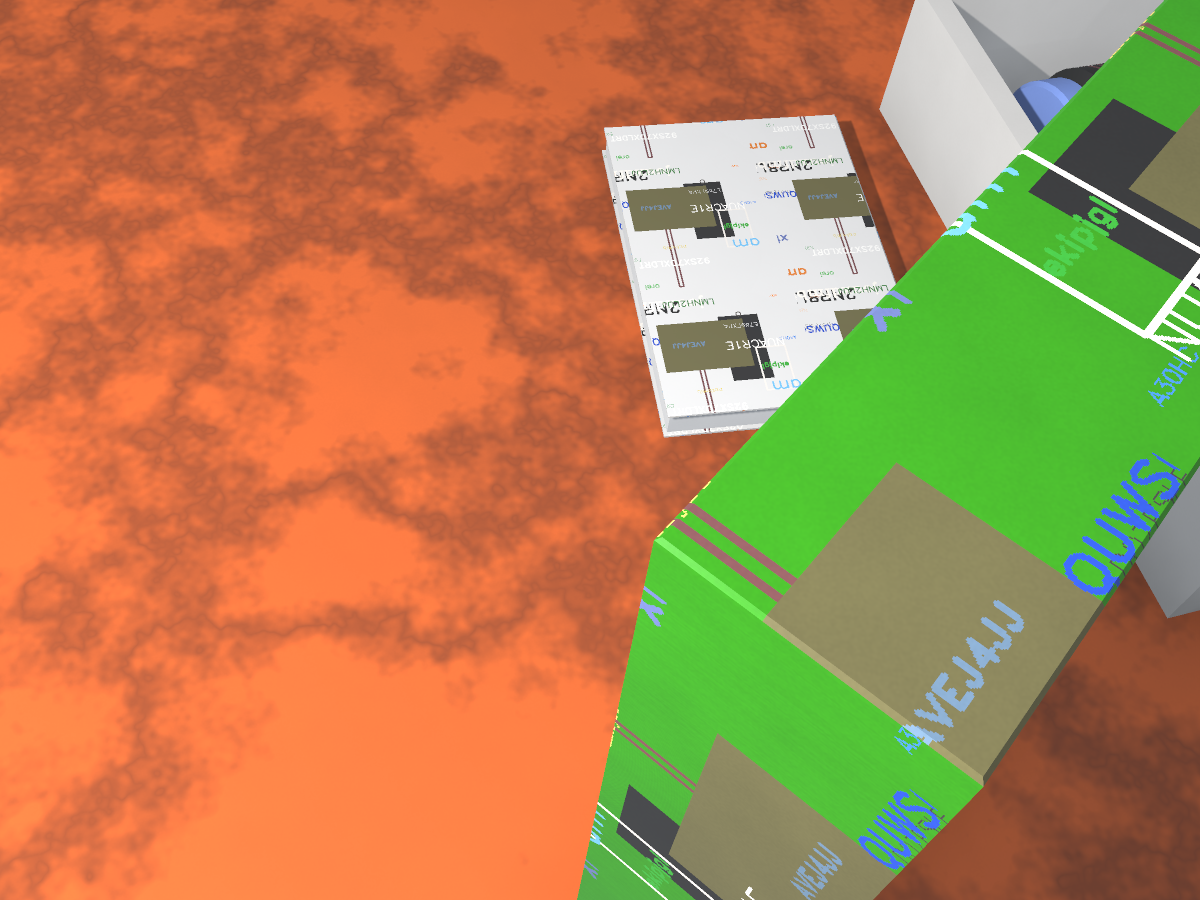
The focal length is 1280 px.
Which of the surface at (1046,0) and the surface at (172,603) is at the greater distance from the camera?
Farther: the surface at (1046,0)
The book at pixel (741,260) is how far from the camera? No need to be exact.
The camera is 0.58 m from the book at pixel (741,260).
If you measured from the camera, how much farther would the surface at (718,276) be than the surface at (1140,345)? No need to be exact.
Approximately 0.36 m.
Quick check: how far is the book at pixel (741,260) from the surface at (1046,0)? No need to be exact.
Straight line: 0.20 m.
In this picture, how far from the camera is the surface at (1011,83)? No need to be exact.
0.66 m.
